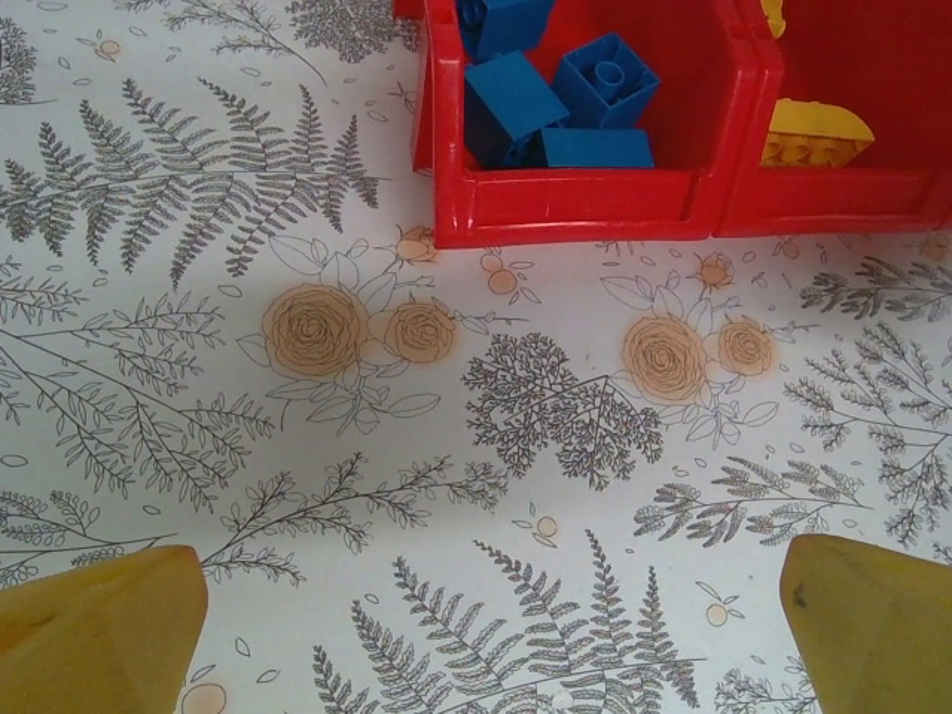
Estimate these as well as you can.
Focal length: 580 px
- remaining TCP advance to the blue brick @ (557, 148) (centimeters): 18
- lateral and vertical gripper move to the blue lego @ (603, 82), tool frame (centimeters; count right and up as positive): (+5, +7)
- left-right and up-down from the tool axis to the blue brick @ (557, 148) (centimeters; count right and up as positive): (+3, +5)
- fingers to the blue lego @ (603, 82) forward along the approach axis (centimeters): 20
